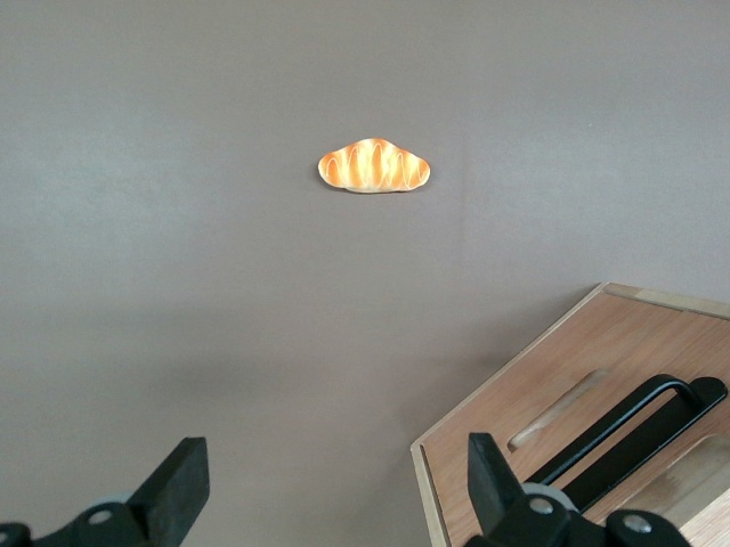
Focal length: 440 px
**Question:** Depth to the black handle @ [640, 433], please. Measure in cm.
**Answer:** The black handle @ [640, 433] sits about 32.8 centimeters away.

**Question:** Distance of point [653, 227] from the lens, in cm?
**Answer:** Maybe 56.3 centimeters.

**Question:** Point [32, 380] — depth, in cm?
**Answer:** It's roughly 57.0 centimeters from the lens.

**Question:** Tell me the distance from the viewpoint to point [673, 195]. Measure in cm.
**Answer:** Close to 56.0 centimeters.

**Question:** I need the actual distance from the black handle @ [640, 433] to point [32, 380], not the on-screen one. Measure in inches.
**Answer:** The distance is about 26.9 inches.

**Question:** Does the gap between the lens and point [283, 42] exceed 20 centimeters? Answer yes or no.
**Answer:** yes

